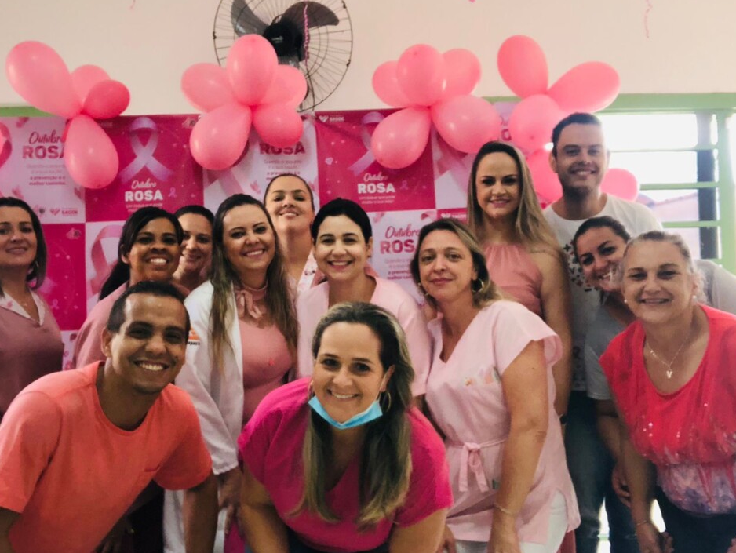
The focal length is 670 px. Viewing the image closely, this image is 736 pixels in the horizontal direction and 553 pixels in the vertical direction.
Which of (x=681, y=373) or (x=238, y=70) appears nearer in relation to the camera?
(x=681, y=373)

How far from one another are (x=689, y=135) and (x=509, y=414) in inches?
97.0

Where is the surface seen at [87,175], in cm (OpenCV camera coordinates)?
(-114, -41, 265)

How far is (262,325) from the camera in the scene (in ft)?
7.22

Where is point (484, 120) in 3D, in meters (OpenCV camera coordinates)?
(0.46, -0.62, 2.68)

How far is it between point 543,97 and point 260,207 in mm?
1335

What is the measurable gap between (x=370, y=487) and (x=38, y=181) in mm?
2037

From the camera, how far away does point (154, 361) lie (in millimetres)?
1620

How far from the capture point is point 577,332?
2523 mm

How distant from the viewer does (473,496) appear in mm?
1969

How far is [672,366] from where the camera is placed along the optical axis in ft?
6.31

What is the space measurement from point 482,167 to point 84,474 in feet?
5.33

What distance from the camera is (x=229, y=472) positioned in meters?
2.10

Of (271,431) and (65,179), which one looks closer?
(271,431)

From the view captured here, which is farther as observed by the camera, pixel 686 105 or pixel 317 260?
pixel 686 105

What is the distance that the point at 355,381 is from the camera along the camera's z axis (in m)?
1.59

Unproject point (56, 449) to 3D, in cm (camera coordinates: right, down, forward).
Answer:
(-73, 40, 153)

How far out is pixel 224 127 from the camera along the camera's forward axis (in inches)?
103

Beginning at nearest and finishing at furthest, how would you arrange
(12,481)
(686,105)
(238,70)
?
1. (12,481)
2. (238,70)
3. (686,105)

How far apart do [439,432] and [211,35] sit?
8.15 feet

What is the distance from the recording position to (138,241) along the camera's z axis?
230 cm

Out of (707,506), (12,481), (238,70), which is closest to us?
(12,481)

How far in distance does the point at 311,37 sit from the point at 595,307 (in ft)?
6.50
